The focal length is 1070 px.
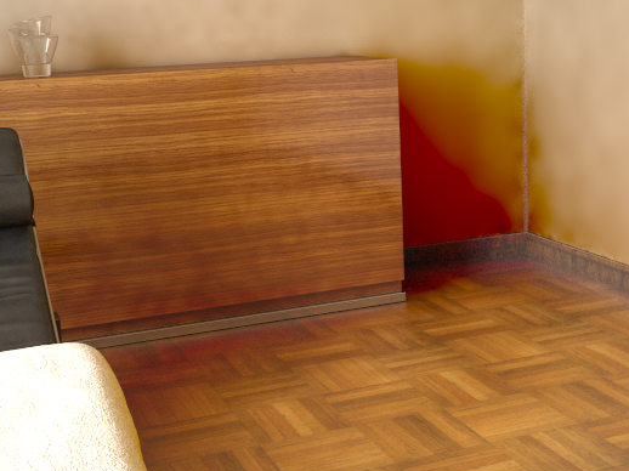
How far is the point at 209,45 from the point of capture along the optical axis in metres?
3.99

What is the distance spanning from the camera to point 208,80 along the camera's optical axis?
11.7 ft

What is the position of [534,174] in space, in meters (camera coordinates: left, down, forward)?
(-0.93, -0.26, 4.49)

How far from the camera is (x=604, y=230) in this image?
13.4ft

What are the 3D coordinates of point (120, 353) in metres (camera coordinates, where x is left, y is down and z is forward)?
(0.63, 0.38, 3.55)

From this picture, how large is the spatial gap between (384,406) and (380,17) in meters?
1.82

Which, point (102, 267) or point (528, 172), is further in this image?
point (528, 172)

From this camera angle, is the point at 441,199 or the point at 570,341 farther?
the point at 441,199

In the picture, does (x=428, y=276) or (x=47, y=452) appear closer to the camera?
(x=47, y=452)

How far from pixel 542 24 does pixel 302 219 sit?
136cm

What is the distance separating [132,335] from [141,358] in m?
0.18

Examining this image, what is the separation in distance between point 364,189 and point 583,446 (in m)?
1.47

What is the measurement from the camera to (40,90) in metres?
3.39

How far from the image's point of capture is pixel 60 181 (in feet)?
11.4

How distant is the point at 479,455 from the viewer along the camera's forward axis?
2609 millimetres

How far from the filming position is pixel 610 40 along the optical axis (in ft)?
12.8

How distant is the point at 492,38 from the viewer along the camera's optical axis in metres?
4.39

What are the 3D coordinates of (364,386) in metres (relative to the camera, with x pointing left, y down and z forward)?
(-0.15, 0.44, 3.12)

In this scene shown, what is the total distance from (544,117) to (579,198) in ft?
1.30

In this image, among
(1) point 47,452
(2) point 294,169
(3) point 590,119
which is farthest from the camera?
(3) point 590,119

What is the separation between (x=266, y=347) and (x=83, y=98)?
0.99 m

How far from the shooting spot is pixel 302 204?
12.3 ft

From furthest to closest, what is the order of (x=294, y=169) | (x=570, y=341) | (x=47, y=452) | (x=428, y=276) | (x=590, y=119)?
(x=428, y=276), (x=590, y=119), (x=294, y=169), (x=570, y=341), (x=47, y=452)
